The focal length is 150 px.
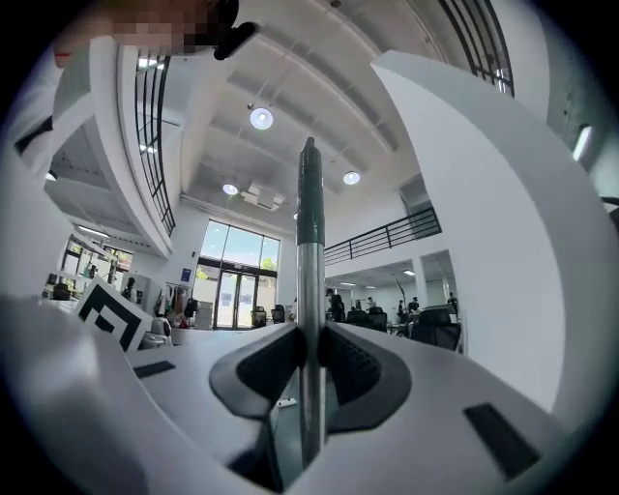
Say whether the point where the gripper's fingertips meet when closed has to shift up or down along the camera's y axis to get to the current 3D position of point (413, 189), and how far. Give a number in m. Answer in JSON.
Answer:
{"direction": "up", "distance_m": 2.288}

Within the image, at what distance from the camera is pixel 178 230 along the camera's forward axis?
15.660 ft

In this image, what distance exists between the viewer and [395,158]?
14.777ft

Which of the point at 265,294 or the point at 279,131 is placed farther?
the point at 265,294

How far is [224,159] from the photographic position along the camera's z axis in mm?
4558

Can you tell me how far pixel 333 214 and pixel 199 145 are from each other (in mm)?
6296

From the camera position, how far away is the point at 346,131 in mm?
4001

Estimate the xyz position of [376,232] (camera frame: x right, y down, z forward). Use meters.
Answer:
(2.230, -0.613, 4.799)

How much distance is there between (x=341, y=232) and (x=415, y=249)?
3.15 metres

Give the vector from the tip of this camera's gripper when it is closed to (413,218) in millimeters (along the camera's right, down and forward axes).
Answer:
(3127, -1019, 3820)

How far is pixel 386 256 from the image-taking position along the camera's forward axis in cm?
416.5

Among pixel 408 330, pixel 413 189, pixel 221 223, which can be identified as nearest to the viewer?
pixel 408 330

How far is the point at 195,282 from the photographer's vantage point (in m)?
4.98

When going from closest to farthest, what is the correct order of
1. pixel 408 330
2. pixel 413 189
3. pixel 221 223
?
pixel 408 330
pixel 413 189
pixel 221 223

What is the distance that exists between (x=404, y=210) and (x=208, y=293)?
807.8 centimetres

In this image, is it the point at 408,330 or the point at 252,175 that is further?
the point at 252,175

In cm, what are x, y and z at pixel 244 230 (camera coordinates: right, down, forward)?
(-337.6, -96.4, 674.1)

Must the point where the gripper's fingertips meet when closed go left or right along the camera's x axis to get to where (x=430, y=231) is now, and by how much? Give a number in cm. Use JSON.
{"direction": "right", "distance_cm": 339.7}

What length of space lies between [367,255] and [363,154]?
384.0 centimetres

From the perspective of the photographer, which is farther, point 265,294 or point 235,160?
point 265,294

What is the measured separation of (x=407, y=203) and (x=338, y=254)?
141.32 inches

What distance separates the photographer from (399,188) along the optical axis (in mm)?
4478

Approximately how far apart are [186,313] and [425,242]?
8.10 metres

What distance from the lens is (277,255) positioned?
297.59 inches

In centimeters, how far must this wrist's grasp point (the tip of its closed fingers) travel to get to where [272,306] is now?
753.3

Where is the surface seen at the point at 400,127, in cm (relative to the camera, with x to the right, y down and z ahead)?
(295.9, -413.4, 355.0)

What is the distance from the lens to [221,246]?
5.96m
